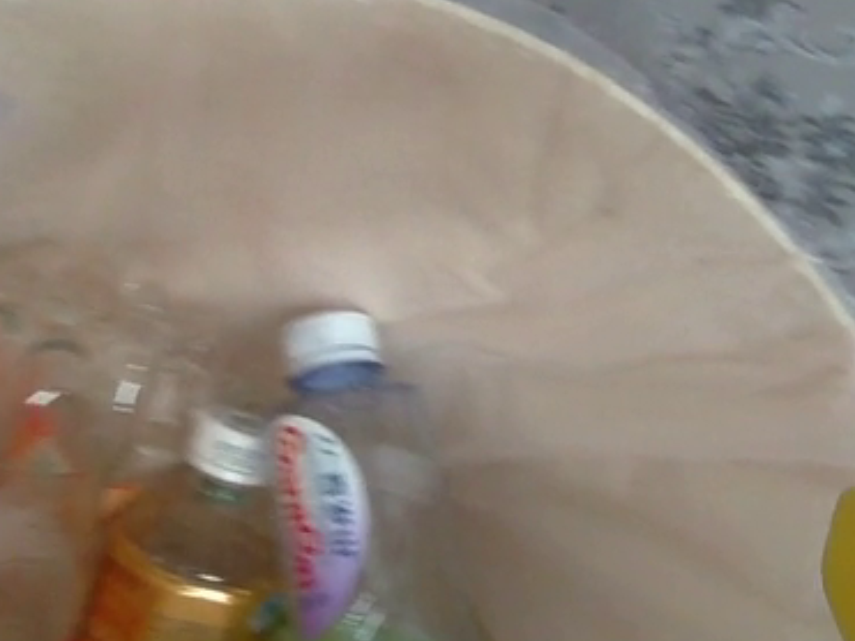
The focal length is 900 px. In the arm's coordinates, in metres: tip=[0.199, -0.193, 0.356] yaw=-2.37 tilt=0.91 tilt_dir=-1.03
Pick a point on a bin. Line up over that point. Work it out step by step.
Bin: pixel (291, 137)
Going straight down, the gripper lands at: (191, 593)
Error right in the picture ≈ 0.007 m
Error up in the picture ≈ 0.101 m
Picture right, in the arm's axes = (cos(yaw), sin(yaw)) = (cos(-2.37), sin(-2.37)) = (-0.717, -0.697)
Picture up, in the arm's axes = (-sin(yaw), cos(yaw)) = (0.697, -0.717)
Move = error right × picture right + error up × picture up = 0.007 × (-0.717, -0.697) + 0.101 × (0.697, -0.717) = (0.065, -0.077) m
Goal = tip + move = (0.199, -0.193) + (0.065, -0.077) = (0.264, -0.270) m
Distance to move = √(0.065² + (-0.077)²) = 0.101 m
Lined up to begin with (within 0.02 m)? 0.101 ≥ 0.02, so no
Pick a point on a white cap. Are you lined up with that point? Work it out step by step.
White cap: pixel (321, 340)
Going straight down, the gripper lands at: (191, 593)
Error right in the picture ≈ 0.035 m
Error up in the picture ≈ 0.076 m
Picture right, in the arm's axes = (cos(yaw), sin(yaw)) = (cos(-2.37), sin(-2.37)) = (-0.717, -0.697)
Picture up, in the arm's axes = (-sin(yaw), cos(yaw)) = (0.697, -0.717)
Move = error right × picture right + error up × picture up = 0.035 × (-0.717, -0.697) + 0.076 × (0.697, -0.717) = (0.028, -0.079) m
Goal = tip + move = (0.199, -0.193) + (0.028, -0.079) = (0.227, -0.272) m
Distance to move = √(0.028² + (-0.079)²) = 0.084 m
Lined up (within 0.02 m)? 0.084 ≥ 0.02, so no
